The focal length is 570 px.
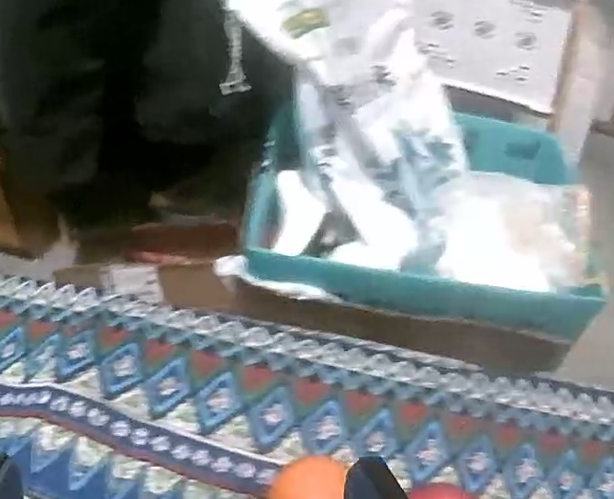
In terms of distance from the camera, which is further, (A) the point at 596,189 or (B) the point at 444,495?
(A) the point at 596,189

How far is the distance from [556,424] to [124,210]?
725 millimetres

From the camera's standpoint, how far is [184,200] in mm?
893

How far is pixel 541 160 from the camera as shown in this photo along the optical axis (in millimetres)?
657

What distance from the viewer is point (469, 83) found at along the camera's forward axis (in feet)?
2.226

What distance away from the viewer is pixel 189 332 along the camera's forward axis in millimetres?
384

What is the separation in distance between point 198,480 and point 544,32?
1.990 feet

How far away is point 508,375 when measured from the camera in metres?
0.380

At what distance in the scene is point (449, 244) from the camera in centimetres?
52.8

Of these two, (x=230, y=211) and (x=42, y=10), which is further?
(x=230, y=211)

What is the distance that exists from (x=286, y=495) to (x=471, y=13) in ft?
1.872

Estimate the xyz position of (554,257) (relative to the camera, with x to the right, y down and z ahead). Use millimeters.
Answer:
(236, 1, 501)

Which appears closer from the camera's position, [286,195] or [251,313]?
[251,313]

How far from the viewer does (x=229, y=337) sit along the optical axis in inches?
15.13

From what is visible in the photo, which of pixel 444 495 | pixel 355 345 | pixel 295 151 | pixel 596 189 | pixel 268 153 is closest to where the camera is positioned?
pixel 444 495

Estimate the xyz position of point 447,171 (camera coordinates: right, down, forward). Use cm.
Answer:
(15.0, -8.3, 58.6)

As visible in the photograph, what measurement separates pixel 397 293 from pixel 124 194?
55.2 cm

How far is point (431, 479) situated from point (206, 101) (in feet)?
1.444

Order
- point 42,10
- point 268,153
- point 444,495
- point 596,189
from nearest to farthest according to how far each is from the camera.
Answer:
1. point 444,495
2. point 42,10
3. point 268,153
4. point 596,189

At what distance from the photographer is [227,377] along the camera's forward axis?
366mm

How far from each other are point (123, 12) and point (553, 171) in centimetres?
50.9

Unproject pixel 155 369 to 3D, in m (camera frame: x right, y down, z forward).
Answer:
(-0.101, 0.080, 0.365)

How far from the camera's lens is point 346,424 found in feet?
1.169
